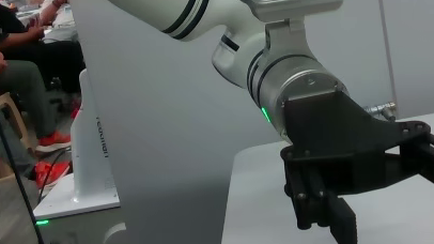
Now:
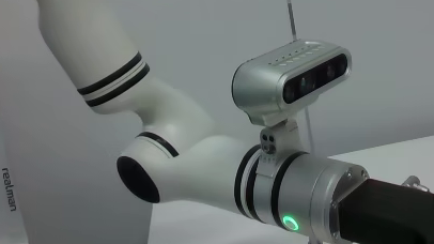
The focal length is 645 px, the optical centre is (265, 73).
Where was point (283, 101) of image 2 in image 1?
moved
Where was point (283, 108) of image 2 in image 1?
moved
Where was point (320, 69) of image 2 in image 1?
moved
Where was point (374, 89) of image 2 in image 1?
out of view
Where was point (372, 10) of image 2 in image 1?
out of view
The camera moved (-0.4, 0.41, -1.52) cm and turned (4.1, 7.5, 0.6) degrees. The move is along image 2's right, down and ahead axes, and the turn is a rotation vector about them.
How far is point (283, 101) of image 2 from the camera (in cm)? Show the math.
In image 1: it moved, so can't triangulate
Estimated depth ≈ 45.6 cm
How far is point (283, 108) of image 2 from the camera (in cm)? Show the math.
In image 1: it moved, so can't triangulate
Estimated depth ≈ 46.1 cm
